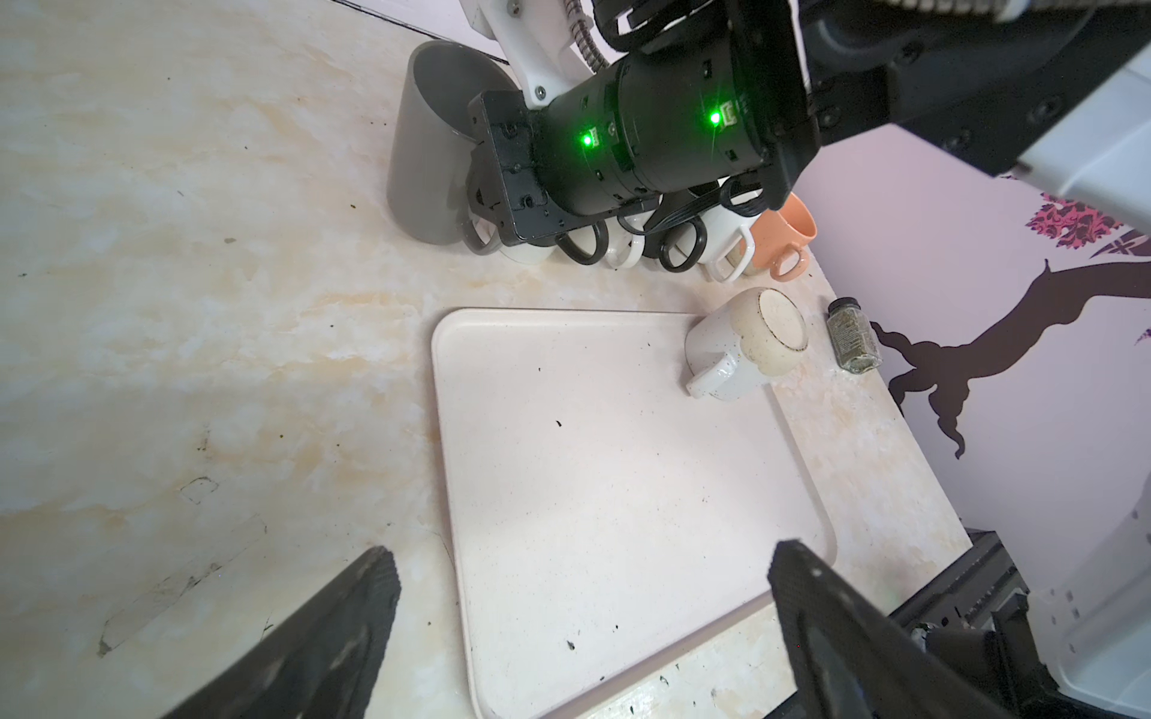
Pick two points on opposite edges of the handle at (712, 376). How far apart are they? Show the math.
Actual size ≈ 5.4 cm
Edge pixels: (690, 394), (734, 360)
Apparent size = √((734 - 690)² + (394 - 360)²) = 56 px
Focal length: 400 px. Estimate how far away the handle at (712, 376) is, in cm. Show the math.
Depth = focal length · actual size / apparent size = 400 · 5.4 / 56 = 38.6 cm
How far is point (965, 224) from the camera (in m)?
0.613
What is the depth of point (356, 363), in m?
0.285
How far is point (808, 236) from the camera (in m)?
0.545
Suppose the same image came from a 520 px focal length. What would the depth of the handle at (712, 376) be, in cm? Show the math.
Depth = focal length · actual size / apparent size = 520 · 5.4 / 56 = 50.1 cm
